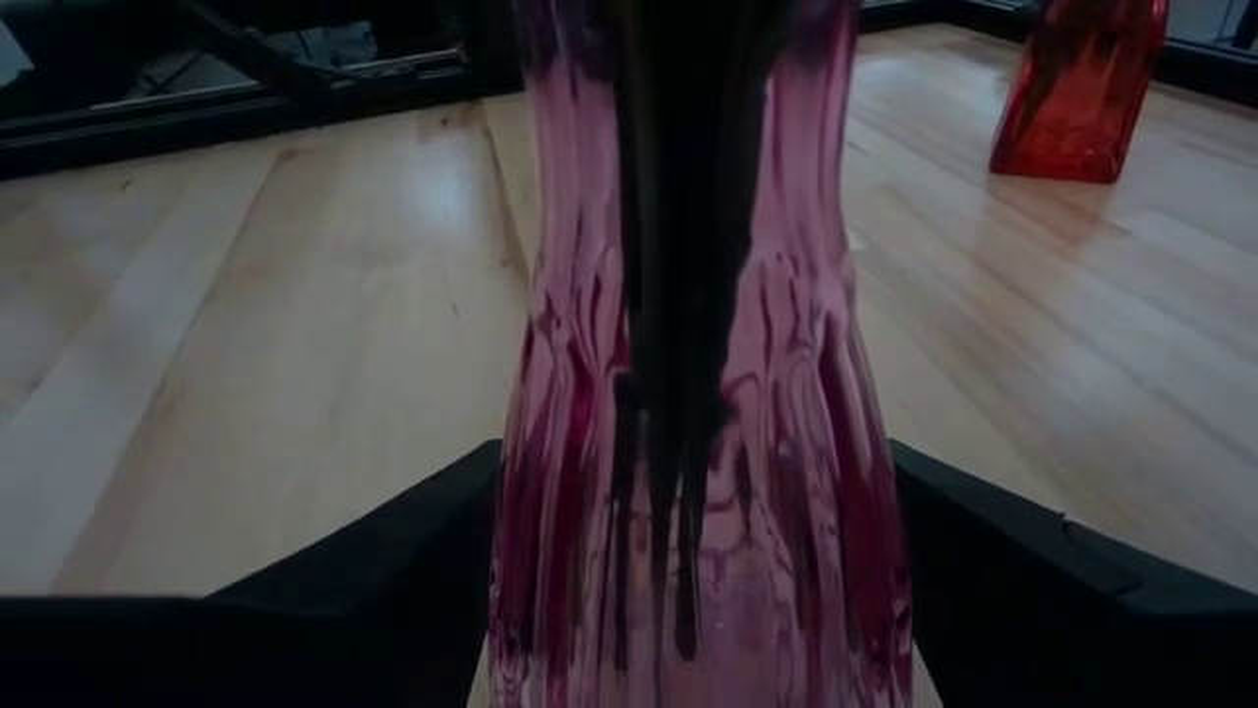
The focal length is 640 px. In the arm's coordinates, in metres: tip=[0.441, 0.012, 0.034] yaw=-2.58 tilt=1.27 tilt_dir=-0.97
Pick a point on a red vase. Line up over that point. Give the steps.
Red vase: at (1086, 71)
Going straight down, the gripper lands at: (711, 617)
Gap right in the picture ≈ 0.179 m
Gap up in the picture ≈ 0.209 m
Picture right, in the arm's axes = (cos(yaw), sin(yaw)) = (cos(-2.58), sin(-2.58)) = (-0.846, -0.533)
Picture up, in the arm's axes = (-sin(yaw), cos(yaw)) = (0.533, -0.846)
Move = gap right × picture right + gap up × picture up = 0.179 × (-0.846, -0.533) + 0.209 × (0.533, -0.846) = (-0.040, -0.272) m
New position = tip + move = (0.441, 0.012) + (-0.040, -0.272) = (0.401, -0.260) m
Distance to move = √((-0.040)² + (-0.272)²) = 0.275 m
Lined up before the move (within 0.02 m)? 0.275 ≥ 0.02, so no
